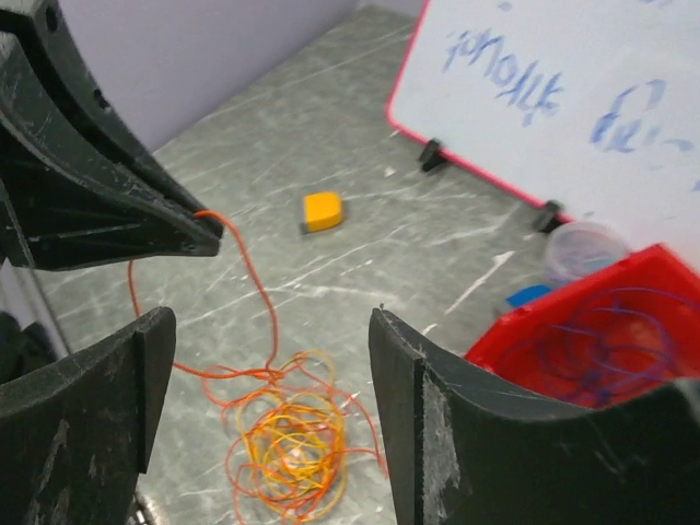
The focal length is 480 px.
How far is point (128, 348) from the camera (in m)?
0.108
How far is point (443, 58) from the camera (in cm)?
53.5
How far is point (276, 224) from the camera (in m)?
0.590
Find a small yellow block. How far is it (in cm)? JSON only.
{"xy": [321, 202], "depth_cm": 56.2}
